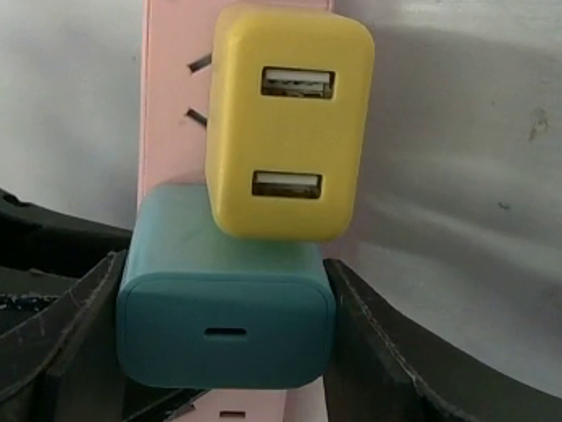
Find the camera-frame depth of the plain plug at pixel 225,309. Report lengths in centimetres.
11.9 centimetres.
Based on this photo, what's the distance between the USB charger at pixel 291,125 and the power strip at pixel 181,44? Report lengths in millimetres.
48 millimetres.
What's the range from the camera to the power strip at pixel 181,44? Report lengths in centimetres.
14.6 centimetres.
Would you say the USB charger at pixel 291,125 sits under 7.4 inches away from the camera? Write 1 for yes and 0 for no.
1
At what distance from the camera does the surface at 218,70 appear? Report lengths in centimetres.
12.3 centimetres.
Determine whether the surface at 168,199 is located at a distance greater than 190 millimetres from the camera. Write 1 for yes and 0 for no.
0
